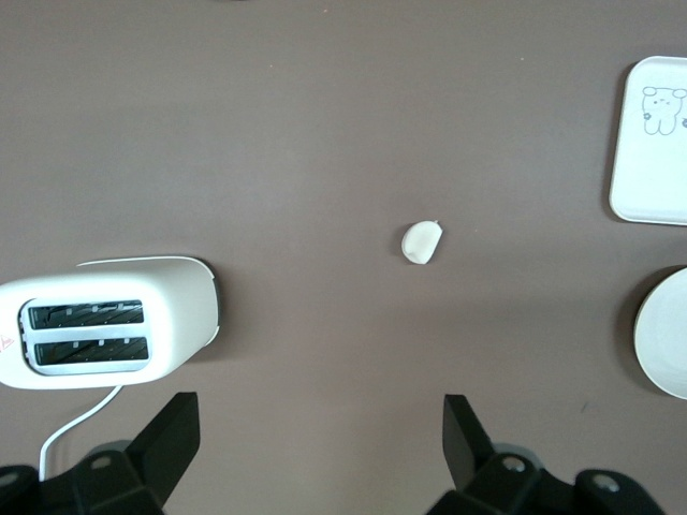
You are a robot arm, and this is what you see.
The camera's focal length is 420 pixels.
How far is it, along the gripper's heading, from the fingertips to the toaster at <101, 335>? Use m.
0.321 m
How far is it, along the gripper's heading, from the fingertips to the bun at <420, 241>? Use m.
0.427 m
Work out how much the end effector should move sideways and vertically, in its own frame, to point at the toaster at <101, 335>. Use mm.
281 mm to the left, then 53 mm down
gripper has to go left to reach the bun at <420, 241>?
no
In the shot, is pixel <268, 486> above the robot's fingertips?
no
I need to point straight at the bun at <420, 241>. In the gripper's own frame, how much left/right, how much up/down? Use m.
0.112 m to the right, then 0.053 m up
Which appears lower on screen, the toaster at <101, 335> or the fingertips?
the fingertips
